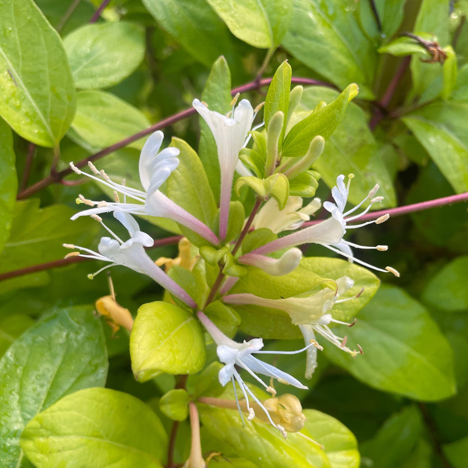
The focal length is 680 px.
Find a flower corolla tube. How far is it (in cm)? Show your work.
Pixel: (151, 189)
Edge pixels: (71, 167), (217, 237)
Apparent size = √((217 - 71)² + (237 - 167)²) = 162 px
Physical size ≈ 4.1 cm
Distance from the camera = focal length · physical size / apparent size = 680 · 4.1 / 162 = 17.2 cm
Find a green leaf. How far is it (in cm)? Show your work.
Pixel: (220, 106)
Edge pixels: (215, 198), (220, 56)
Apparent size = √((220 - 215)² + (198 - 56)²) = 142 px
Physical size ≈ 4.2 cm
Distance from the camera = focal length · physical size / apparent size = 680 · 4.2 / 142 = 20.1 cm
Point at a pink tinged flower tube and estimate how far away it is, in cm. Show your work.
Pixel: (333, 228)
Edge pixels: (239, 258), (388, 215)
Apparent size = √((388 - 239)² + (258 - 215)²) = 155 px
Physical size ≈ 4.0 cm
Distance from the camera = focal length · physical size / apparent size = 680 · 4.0 / 155 = 17.5 cm
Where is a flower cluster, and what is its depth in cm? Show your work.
Pixel: (225, 253)
Edge pixels: (71, 164), (361, 351)
Apparent size = √((361 - 71)² + (351 - 164)²) = 345 px
Physical size ≈ 9.0 cm
Distance from the camera = focal length · physical size / apparent size = 680 · 9.0 / 345 = 17.7 cm
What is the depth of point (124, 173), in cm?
23.9
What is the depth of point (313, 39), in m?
0.241
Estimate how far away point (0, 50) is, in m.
0.193
